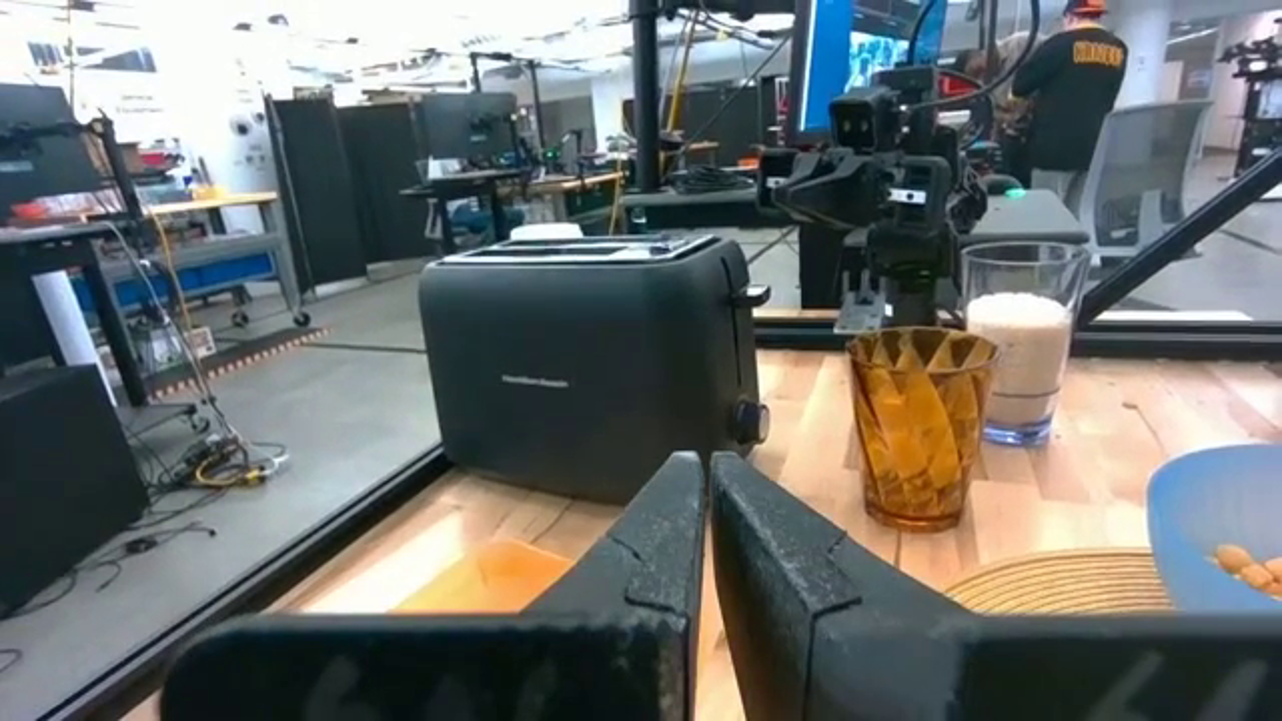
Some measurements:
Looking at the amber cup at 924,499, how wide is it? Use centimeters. 7.1 centimetres
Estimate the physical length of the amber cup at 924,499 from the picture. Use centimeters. 13.1 centimetres
